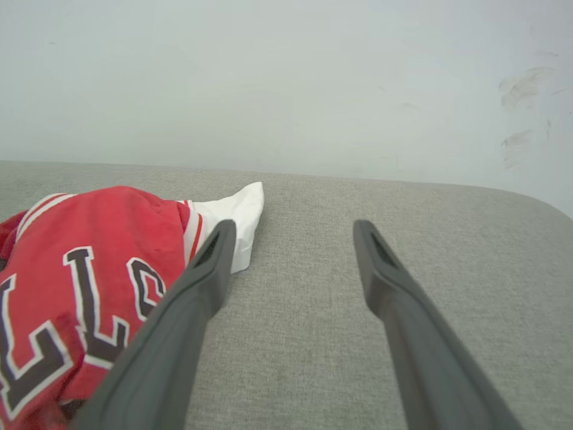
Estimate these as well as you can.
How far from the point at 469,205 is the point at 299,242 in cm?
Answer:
23.0
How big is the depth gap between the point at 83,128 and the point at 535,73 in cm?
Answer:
13.5
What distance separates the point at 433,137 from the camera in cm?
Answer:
53.5
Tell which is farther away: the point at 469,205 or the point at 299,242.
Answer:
point at 469,205
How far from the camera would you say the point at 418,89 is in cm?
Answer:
49.5
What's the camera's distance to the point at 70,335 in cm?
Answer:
11.2
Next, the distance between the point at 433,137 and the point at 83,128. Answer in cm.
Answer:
69.9
